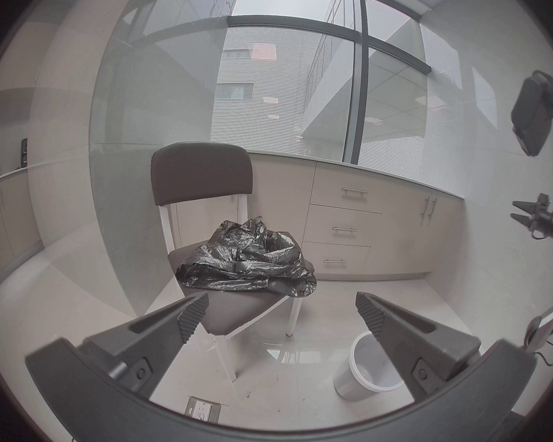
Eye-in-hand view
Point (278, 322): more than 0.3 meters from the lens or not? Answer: yes
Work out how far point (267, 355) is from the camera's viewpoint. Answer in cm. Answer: 57.8 centimeters
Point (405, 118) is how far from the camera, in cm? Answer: 103.1 centimeters
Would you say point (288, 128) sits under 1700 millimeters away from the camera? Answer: yes
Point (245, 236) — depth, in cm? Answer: 59.5 centimeters
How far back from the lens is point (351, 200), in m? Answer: 0.806 meters
